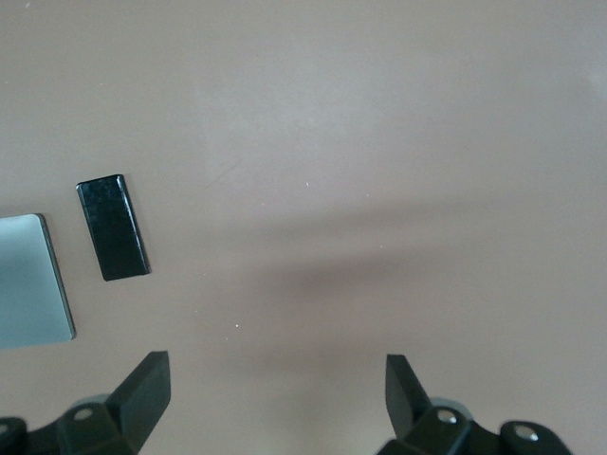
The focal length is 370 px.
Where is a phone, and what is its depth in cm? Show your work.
Pixel: (112, 228)
Edge pixels: (98, 178), (128, 277)
Size in the image = sqrt((128 - 98)^2 + (277 - 178)^2) = 103 px
True size ≈ 15.7 cm
Depth = focal length * true size / size in the image = 370 * 15.7 / 103 = 56.4 cm
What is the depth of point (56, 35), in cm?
51.7
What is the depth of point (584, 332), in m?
0.562
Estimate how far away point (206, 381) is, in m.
0.604
